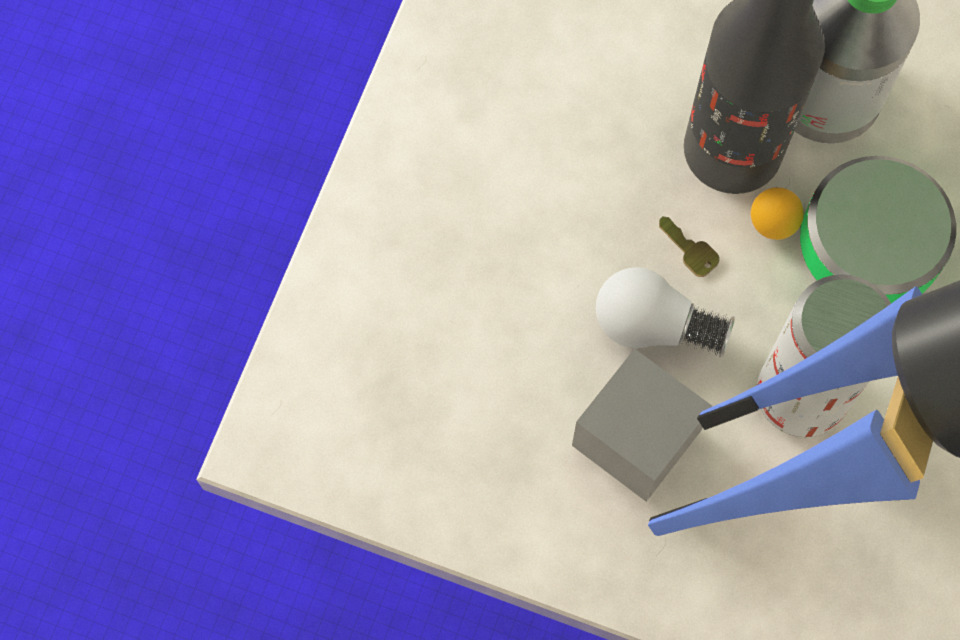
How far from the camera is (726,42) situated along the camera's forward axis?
36.26 inches

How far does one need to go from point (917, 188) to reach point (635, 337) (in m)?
0.187

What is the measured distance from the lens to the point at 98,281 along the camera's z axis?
194.8 cm

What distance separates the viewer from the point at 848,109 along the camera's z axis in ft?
3.353

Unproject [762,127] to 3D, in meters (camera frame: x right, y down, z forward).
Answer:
(0.154, -0.105, 0.968)

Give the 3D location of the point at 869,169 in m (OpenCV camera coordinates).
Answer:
(0.224, -0.087, 1.025)

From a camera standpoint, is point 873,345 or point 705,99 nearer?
point 873,345

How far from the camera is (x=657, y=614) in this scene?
0.980 metres

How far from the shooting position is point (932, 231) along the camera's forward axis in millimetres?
1013

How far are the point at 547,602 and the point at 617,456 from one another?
9.3cm

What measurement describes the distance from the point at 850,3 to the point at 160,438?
1.123 m

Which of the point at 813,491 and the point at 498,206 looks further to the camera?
the point at 498,206

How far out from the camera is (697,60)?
1086 millimetres

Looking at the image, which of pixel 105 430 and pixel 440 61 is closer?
pixel 440 61

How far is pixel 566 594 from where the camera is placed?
0.984 meters

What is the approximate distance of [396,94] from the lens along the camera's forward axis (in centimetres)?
107.9

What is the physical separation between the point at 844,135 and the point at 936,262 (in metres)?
0.102
